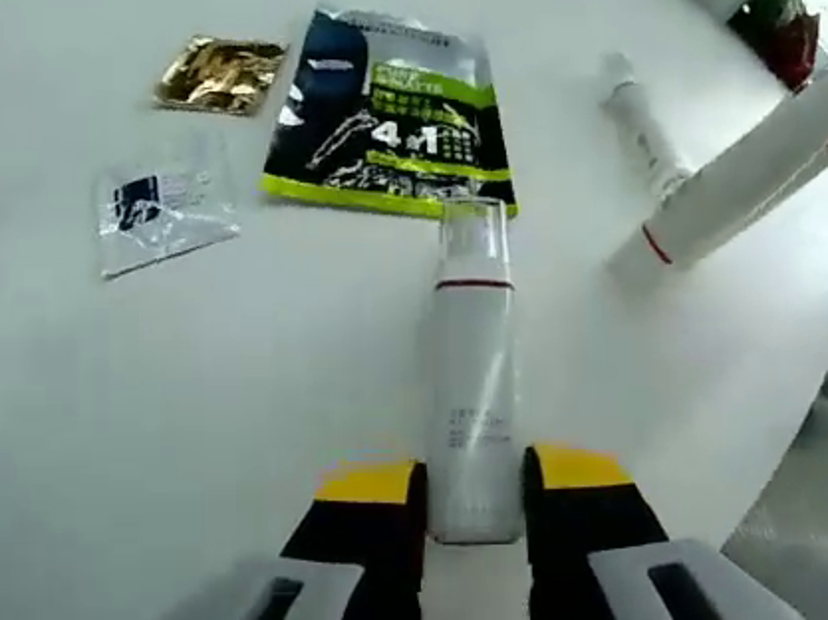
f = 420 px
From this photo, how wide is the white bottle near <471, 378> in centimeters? Roughly 2.5 cm
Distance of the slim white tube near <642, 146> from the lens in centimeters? Roughly 26.1 cm
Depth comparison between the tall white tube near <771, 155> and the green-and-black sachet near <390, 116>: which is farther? The green-and-black sachet
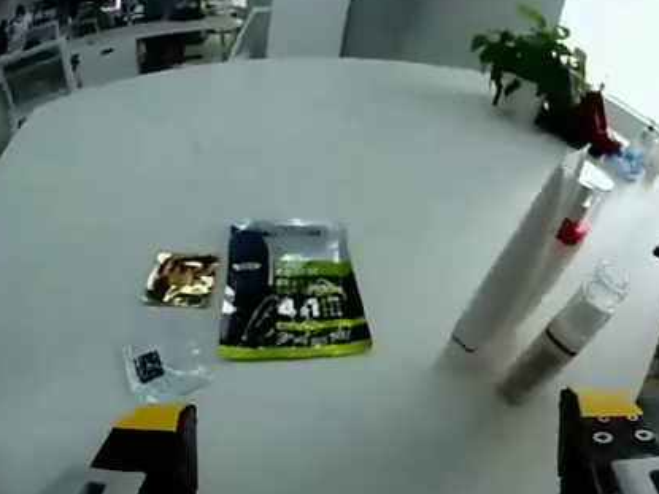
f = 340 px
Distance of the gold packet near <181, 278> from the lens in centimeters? Roughly 26.5 cm
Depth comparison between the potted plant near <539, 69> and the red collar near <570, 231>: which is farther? The potted plant
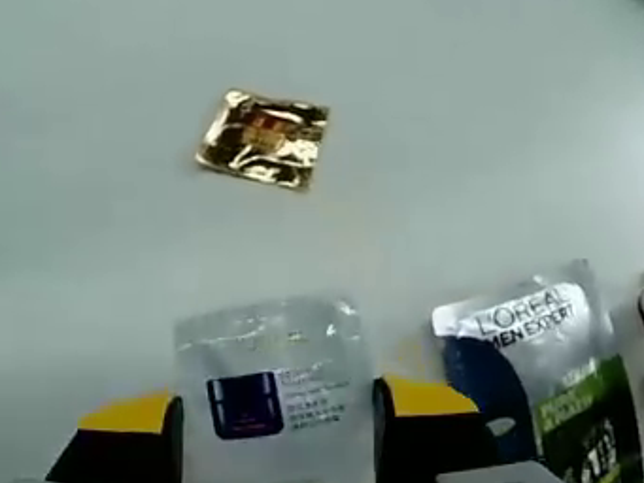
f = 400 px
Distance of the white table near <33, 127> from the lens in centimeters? Roughly 23.9 cm
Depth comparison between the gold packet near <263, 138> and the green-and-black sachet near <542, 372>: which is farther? The gold packet
